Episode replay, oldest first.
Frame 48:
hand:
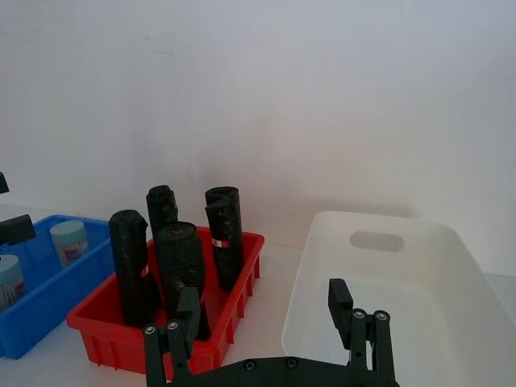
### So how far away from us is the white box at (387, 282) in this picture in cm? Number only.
49.0

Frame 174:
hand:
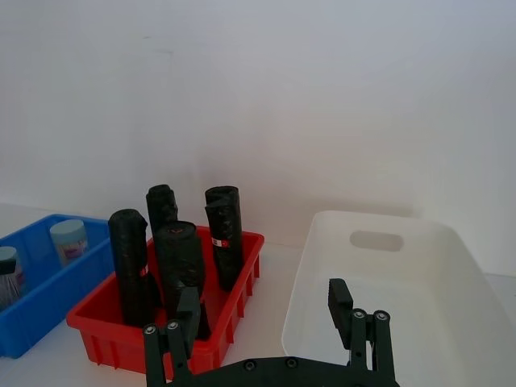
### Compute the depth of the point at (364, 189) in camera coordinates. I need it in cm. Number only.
53.6

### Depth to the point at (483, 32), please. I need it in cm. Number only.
41.0

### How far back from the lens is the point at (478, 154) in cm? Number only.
46.4

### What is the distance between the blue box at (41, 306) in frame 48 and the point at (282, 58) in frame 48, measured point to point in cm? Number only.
48.4

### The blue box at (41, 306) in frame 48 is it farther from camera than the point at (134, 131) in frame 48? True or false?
False.

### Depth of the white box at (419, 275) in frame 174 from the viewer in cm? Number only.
47.2

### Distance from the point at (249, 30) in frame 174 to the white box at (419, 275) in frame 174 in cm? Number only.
45.7

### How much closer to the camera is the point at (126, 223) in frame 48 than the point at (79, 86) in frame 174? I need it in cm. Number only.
25.9

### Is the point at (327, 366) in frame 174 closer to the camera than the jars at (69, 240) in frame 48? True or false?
True.

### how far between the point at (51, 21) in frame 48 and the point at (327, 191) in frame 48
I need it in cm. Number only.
59.4

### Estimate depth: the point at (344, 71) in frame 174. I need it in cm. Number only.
47.8

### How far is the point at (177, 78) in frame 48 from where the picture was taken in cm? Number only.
56.0

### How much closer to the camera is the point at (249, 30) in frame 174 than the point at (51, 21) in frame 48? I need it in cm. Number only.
8.6

